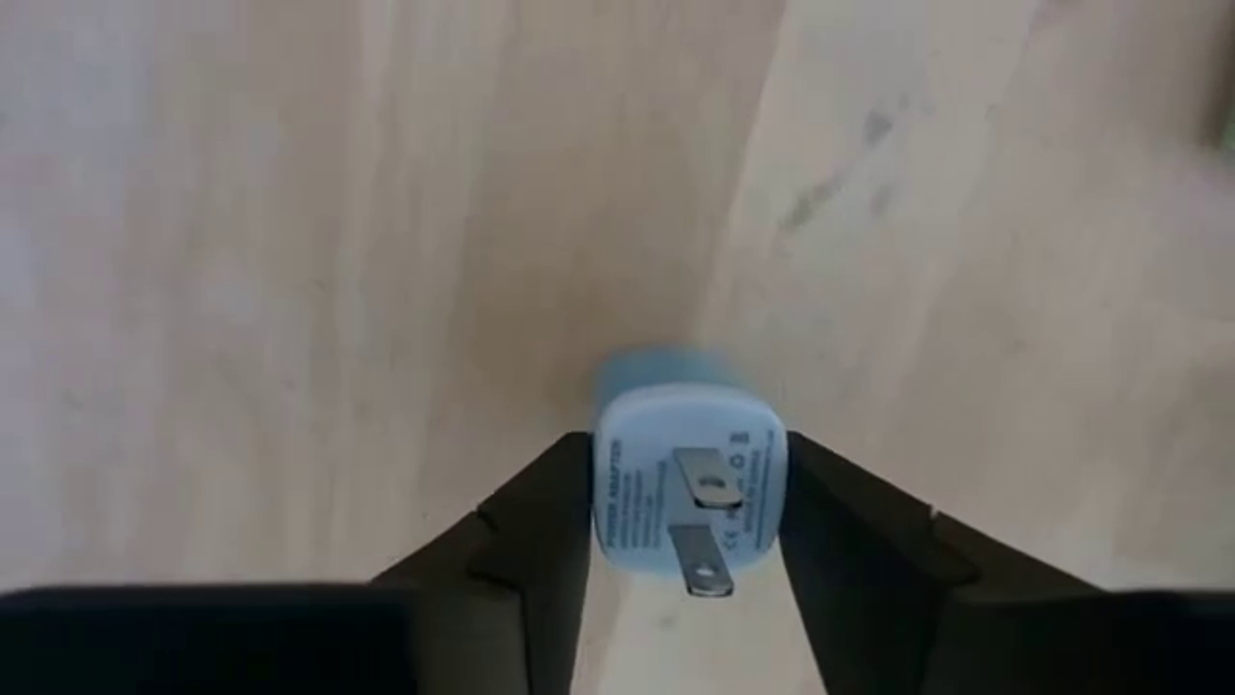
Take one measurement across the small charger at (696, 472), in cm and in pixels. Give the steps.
True size ≈ 2.8 cm
Endpoints: (595, 472), (786, 472)
Apparent size = 786 − 595 = 191 px
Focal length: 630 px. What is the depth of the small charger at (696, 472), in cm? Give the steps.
Depth = focal length × true size / apparent size = 630 × 2.8 / 191 = 9.2 cm
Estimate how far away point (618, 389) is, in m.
0.098
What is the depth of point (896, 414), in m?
0.120
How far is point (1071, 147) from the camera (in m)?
0.111
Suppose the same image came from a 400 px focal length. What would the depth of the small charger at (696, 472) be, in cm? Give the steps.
Depth = focal length × true size / apparent size = 400 × 2.8 / 191 = 5.9 cm
